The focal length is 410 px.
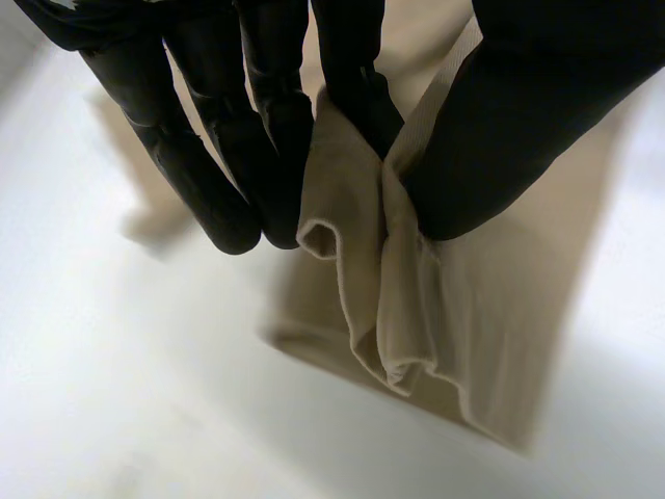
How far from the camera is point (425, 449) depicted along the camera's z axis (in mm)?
183

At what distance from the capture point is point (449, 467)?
0.18 m

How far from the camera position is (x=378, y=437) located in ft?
0.62
